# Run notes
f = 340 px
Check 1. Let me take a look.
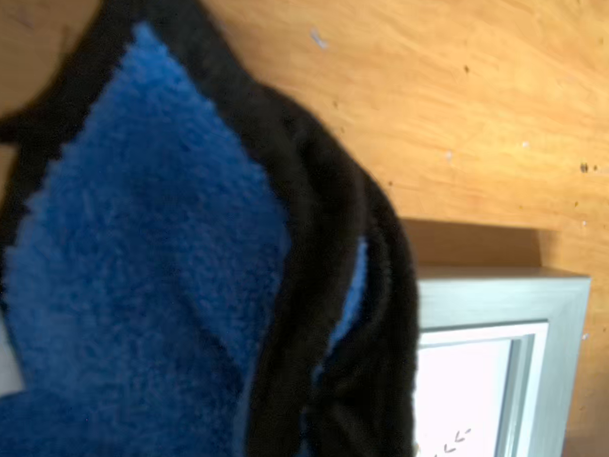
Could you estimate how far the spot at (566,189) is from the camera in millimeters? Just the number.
144
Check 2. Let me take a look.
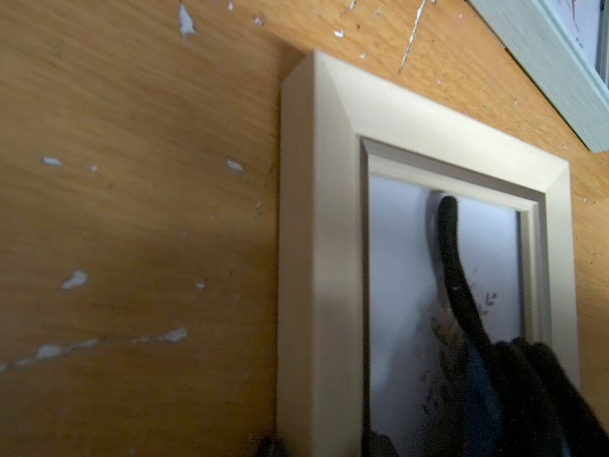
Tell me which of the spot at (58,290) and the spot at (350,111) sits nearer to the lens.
spot at (58,290)
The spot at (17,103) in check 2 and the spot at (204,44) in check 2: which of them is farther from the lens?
spot at (204,44) in check 2
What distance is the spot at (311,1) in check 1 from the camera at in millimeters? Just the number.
101
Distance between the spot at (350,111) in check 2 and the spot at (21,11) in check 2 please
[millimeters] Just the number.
80
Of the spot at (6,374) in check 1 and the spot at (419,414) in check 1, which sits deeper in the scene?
spot at (419,414) in check 1
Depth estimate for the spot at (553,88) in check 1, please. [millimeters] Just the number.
135
